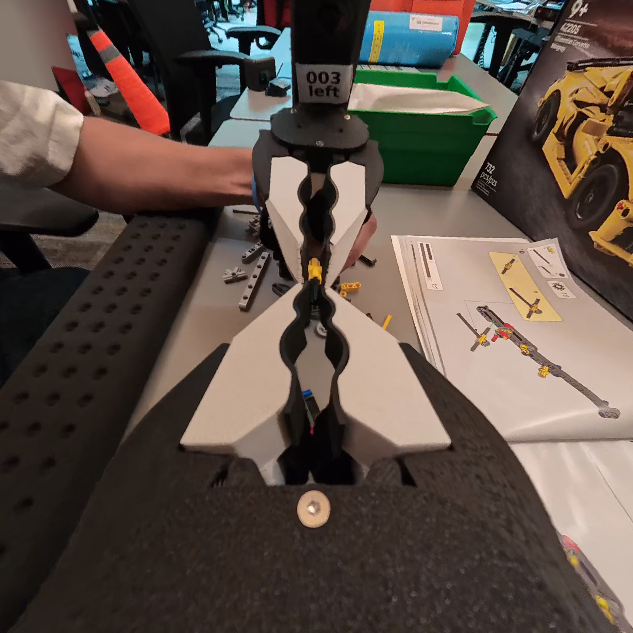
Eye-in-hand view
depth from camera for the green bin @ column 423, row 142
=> ~40.1cm
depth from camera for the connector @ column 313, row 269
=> ~15.4cm
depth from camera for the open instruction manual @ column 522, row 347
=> ~25.8cm
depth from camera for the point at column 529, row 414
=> ~21.1cm
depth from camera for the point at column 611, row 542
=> ~17.3cm
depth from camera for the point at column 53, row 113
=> ~28.4cm
